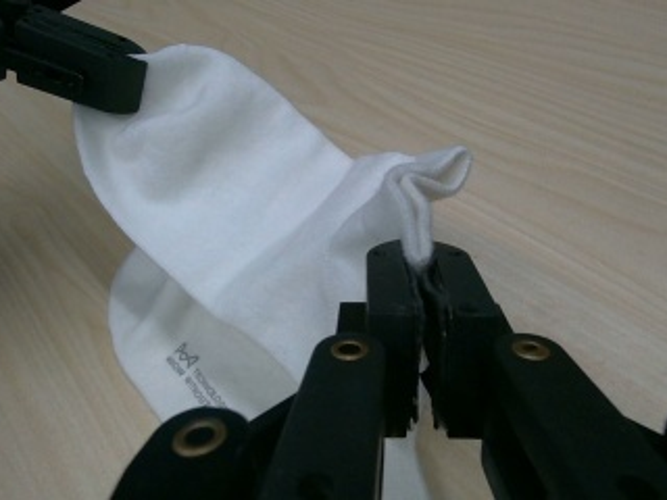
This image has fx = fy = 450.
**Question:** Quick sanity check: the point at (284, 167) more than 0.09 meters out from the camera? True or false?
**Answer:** true

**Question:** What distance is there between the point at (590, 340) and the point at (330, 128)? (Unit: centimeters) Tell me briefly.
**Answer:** The point at (590, 340) and the point at (330, 128) are 17.1 centimeters apart.

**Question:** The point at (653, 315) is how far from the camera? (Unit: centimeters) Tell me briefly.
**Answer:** From the viewpoint of this photo, the point at (653, 315) is 16.3 centimeters away.

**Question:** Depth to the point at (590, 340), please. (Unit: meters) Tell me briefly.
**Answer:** Seen from the camera, the point at (590, 340) lies at a depth of 0.163 meters.

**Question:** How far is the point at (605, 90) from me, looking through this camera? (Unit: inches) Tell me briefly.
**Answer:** The distance between the lens and the point at (605, 90) is 9.1 inches.

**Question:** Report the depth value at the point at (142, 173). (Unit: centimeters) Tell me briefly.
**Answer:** The point at (142, 173) has a depth from the camera of 17.0 centimeters.

